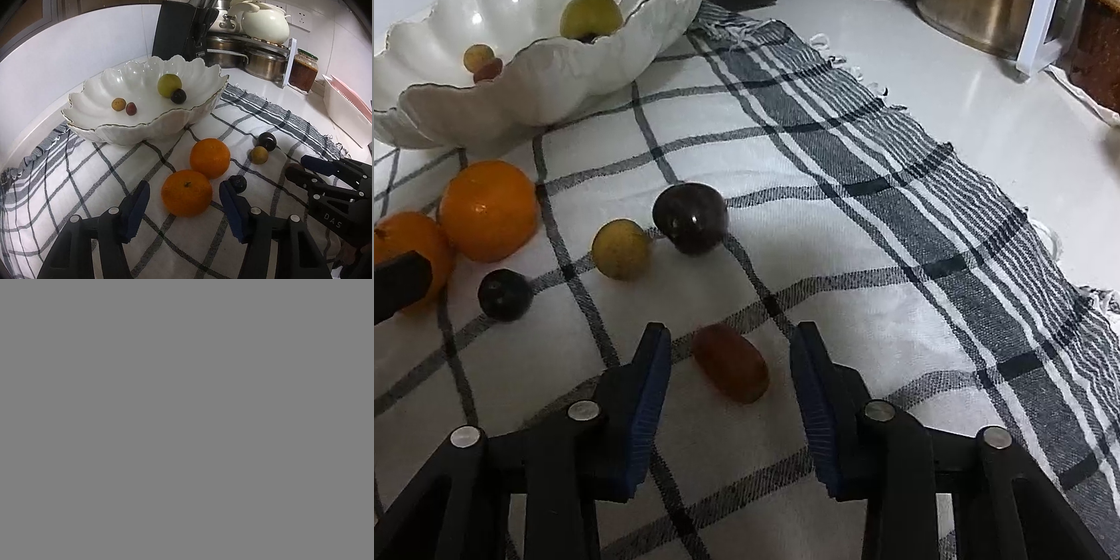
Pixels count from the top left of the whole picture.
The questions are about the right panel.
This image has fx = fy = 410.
Operator: how wide the oblong reddish fruit near (730, 362) is in cm?
Robot: About 1.8 cm.
Operator: Looking at this photo, what's the depth of the cloth near (857, 191) in cm?
Robot: I'd estimate 18.4 cm.
